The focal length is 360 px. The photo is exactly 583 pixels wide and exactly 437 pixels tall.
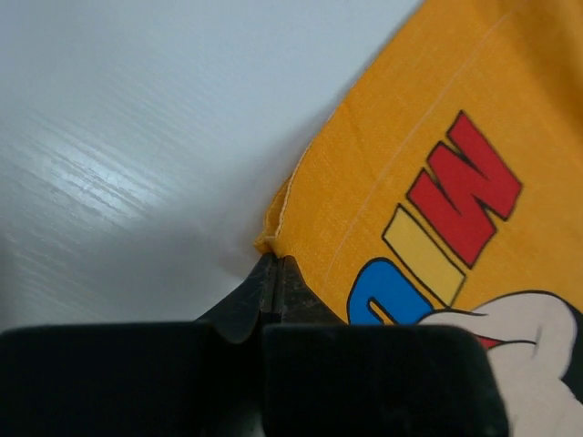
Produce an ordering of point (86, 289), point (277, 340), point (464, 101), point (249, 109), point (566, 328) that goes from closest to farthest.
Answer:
point (277, 340)
point (86, 289)
point (249, 109)
point (464, 101)
point (566, 328)

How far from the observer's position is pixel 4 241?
14.2cm

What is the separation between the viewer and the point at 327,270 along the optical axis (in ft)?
0.630

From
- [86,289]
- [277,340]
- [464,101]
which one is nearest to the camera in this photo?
[277,340]

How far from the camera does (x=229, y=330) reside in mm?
74

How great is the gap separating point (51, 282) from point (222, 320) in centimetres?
10.8

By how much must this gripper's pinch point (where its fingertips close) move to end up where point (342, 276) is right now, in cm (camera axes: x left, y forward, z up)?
(-3.3, 4.6, -1.3)

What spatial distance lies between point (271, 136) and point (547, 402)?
0.273 m

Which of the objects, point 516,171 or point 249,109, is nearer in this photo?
point 249,109

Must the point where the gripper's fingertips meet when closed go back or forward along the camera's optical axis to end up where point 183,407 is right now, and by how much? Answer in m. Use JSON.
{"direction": "back", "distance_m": 0.115}

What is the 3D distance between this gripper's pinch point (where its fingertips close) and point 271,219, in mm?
37

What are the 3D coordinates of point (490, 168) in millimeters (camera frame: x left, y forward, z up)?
(-134, 241, 37)

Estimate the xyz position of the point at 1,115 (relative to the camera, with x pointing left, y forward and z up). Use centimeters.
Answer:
(11.8, 14.3, 4.4)

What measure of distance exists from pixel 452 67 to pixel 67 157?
0.755 feet

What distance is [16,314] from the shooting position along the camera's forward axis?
0.143 metres

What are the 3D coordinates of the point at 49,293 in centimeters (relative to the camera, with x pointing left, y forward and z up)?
(10.2, 14.7, -2.9)

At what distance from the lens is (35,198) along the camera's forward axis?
146 millimetres

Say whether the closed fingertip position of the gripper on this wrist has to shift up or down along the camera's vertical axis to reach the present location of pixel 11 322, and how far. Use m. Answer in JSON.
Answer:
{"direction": "down", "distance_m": 0.024}

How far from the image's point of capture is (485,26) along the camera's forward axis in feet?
0.810

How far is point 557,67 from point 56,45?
1.036 feet

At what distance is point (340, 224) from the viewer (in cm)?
19.5

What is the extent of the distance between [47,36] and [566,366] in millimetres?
377

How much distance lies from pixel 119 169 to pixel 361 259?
0.131m

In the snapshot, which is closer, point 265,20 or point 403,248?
point 265,20

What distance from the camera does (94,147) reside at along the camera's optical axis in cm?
15.5

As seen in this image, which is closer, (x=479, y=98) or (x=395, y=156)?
(x=395, y=156)

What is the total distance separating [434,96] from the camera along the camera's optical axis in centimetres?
22.6
